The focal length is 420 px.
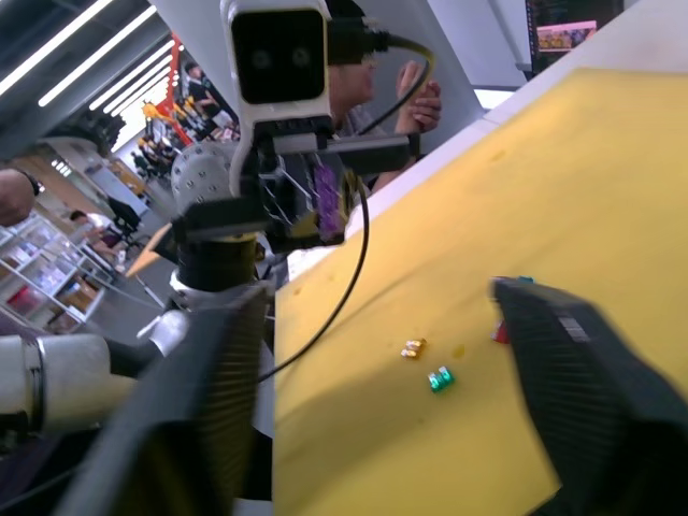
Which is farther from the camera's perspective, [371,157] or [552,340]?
[371,157]

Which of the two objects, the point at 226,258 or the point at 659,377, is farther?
the point at 226,258

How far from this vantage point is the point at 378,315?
0.429 meters

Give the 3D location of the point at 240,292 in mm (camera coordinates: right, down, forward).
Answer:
(-23, 8, 94)

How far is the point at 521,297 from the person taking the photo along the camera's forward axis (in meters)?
0.092

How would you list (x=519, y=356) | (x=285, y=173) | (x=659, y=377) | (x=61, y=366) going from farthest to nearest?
(x=61, y=366), (x=285, y=173), (x=519, y=356), (x=659, y=377)

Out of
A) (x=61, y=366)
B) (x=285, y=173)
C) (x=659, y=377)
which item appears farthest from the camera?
(x=61, y=366)

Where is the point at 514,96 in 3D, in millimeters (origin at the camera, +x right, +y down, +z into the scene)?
(311, -295, 757)

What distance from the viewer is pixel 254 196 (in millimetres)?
207

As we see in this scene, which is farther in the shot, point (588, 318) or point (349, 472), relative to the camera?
point (349, 472)

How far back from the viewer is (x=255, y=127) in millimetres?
205

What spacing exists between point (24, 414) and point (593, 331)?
0.345 m

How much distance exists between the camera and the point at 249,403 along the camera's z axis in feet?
0.270

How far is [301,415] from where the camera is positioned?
1.279ft

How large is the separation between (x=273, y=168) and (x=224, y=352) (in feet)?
0.437

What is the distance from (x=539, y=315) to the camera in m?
0.082

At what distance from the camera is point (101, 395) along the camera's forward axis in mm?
314

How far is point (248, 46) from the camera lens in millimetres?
188

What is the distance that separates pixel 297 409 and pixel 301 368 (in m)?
0.056

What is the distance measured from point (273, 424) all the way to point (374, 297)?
6.51 inches

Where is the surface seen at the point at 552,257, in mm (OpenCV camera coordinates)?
(169, 0, 338)

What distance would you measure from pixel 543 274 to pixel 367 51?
222 millimetres

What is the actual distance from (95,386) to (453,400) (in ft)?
0.864
